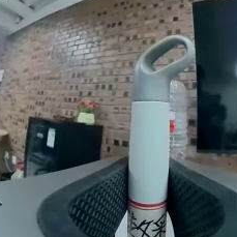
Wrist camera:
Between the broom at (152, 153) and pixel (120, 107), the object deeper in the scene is pixel (120, 107).
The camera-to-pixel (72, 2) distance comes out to 1.77 m.
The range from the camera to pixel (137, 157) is 0.09 m.
